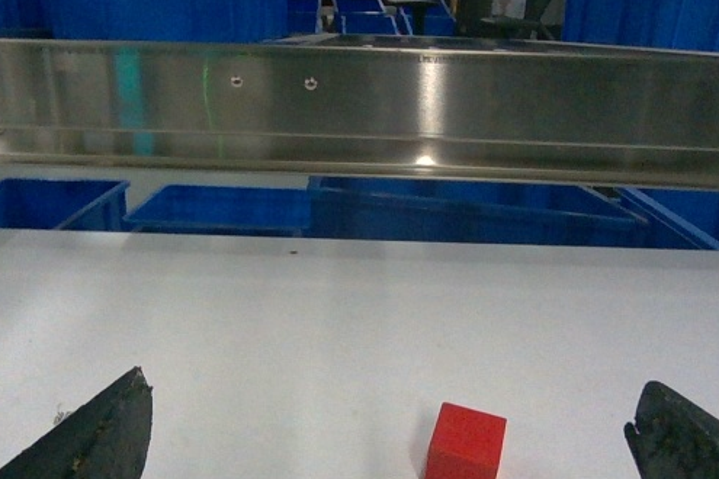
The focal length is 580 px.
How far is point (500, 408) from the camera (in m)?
0.37
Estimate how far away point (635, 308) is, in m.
0.47
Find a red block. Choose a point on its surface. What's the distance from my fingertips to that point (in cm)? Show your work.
Where the fingertips would meet: at (390, 393), depth ≈ 10.1 cm
Red block: at (462, 453), depth ≈ 29.1 cm
Ahead = object depth − fingertip depth = 29.1 − 10.1 = 19.0 cm
Right of the fingertips ≈ 5.3 cm
Down from the fingertips ≈ 7.3 cm
Total distance = √(ahead² + right² + down²) = √(19.0² + 5.3² + 7.3²) = 21.0 cm
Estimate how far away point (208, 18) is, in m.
0.91
